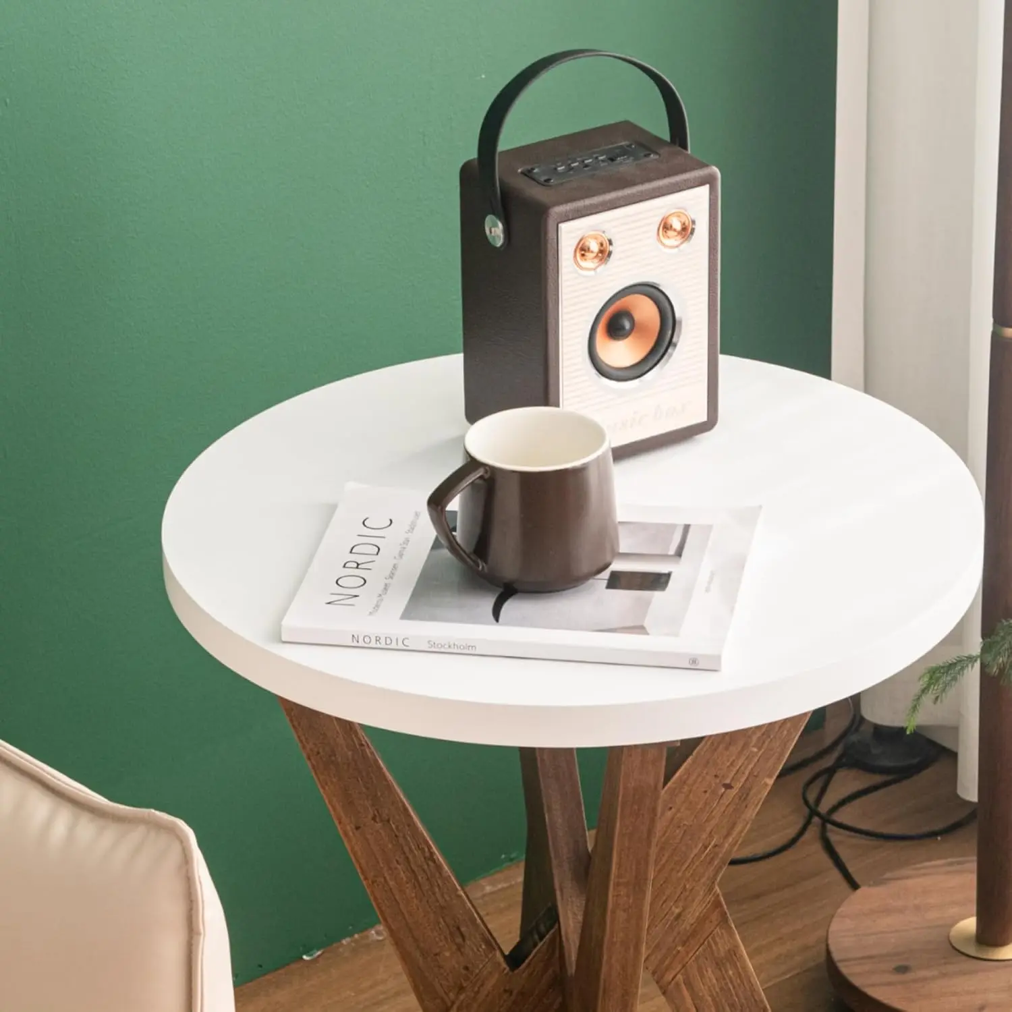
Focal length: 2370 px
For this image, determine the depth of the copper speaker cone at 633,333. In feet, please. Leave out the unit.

5.0

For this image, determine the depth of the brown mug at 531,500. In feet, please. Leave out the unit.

4.4

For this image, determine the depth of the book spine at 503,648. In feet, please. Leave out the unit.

4.3

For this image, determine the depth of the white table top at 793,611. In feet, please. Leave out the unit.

4.4

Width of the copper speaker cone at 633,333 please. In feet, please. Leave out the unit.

0.2

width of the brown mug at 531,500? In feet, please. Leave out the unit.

0.3

